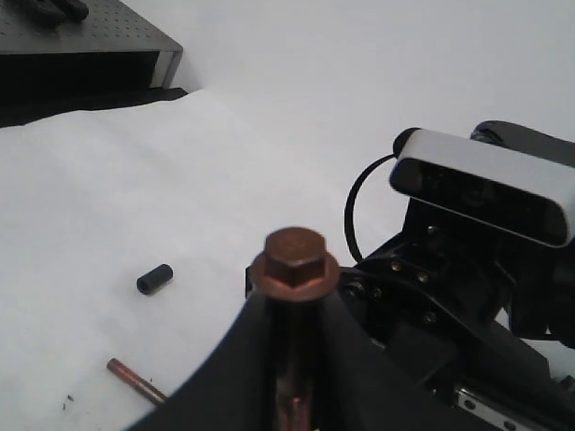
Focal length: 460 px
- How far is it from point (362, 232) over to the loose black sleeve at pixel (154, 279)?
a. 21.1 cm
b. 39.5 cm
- b.
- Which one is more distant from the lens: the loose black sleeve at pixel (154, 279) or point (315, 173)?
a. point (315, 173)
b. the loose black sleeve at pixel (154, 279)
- a.
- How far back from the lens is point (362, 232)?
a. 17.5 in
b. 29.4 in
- b.
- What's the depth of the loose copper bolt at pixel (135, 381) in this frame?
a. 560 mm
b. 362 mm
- b.
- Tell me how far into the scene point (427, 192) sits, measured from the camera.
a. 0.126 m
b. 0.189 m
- b.
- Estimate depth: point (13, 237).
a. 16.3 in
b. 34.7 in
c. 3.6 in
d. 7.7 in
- a.
